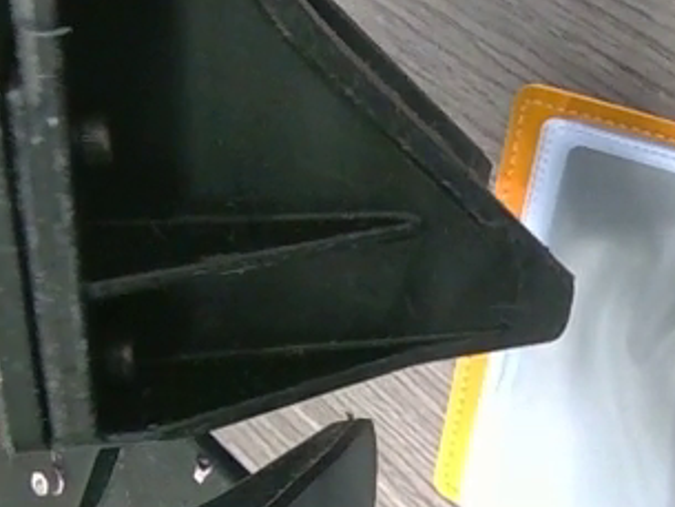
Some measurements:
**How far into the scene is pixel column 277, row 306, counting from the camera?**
14.7 cm

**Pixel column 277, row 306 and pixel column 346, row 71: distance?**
3.6 cm

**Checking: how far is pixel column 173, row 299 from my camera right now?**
14.1 cm

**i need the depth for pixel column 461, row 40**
23.3 cm

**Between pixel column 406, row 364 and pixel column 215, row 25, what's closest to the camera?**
pixel column 215, row 25

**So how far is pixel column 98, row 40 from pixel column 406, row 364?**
6.4 cm

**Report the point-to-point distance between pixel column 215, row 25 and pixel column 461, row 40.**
11.7 cm

